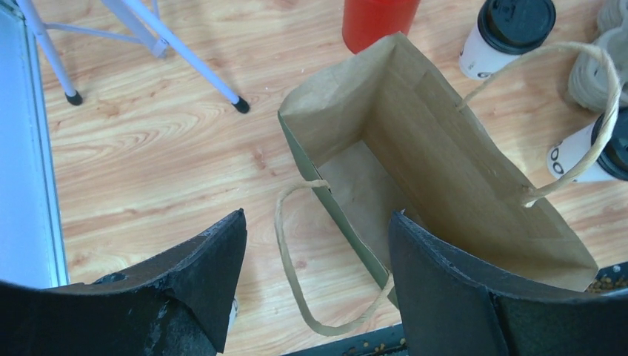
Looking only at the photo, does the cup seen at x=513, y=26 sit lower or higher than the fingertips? Higher.
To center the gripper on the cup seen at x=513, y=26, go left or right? Right.
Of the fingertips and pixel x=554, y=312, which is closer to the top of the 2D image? The fingertips.
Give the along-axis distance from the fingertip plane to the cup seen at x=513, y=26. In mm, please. 314 millimeters.
